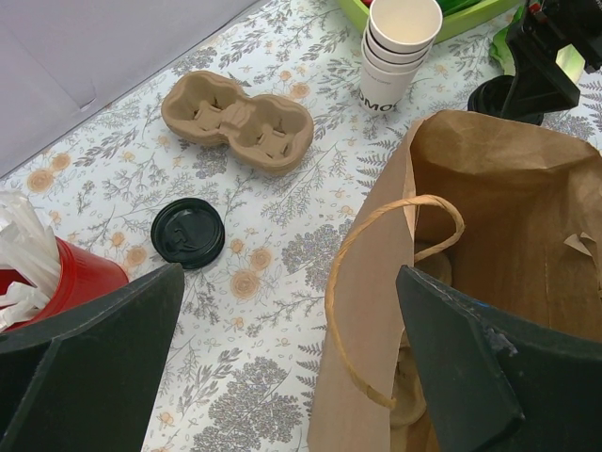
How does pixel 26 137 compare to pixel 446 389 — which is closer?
pixel 446 389

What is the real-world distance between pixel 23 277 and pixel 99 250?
163 millimetres

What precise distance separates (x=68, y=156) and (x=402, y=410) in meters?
0.594

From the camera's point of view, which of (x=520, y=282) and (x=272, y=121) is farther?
(x=272, y=121)

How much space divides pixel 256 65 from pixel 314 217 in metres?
0.284

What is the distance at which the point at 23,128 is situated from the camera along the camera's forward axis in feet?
1.800

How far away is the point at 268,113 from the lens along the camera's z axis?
0.534 metres

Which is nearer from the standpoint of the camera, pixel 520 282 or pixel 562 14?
pixel 520 282

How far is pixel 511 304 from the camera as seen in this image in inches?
11.24

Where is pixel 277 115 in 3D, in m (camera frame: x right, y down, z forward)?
(-0.022, -0.163, 0.529)

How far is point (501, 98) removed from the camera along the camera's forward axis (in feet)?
1.521

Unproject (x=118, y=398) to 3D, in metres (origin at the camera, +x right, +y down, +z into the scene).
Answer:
(-0.046, 0.044, 0.096)

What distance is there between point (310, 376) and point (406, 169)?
13.24 inches

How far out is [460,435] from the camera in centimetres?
9.4

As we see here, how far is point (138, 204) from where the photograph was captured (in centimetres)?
54.3

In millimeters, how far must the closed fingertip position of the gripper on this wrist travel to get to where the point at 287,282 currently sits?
361

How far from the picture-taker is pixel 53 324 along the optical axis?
0.085 meters

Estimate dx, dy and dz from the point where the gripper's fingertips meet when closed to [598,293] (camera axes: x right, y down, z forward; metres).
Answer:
(0.174, 0.018, 0.057)

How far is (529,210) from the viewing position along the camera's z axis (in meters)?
0.284

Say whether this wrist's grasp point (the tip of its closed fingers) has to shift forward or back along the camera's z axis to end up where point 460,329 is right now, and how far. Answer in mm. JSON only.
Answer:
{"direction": "back", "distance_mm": 55}

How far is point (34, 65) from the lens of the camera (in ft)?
1.624

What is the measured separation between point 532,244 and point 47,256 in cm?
41.9

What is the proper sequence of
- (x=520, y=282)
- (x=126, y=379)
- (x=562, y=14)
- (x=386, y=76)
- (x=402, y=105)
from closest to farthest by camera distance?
(x=126, y=379) < (x=520, y=282) < (x=562, y=14) < (x=386, y=76) < (x=402, y=105)

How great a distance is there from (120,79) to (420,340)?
2.100ft

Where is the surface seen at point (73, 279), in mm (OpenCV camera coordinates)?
(-224, 51, 373)

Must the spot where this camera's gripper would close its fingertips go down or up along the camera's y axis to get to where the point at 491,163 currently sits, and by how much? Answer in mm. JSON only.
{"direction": "up", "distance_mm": 65}

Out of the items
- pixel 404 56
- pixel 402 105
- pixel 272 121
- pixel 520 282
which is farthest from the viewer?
pixel 402 105
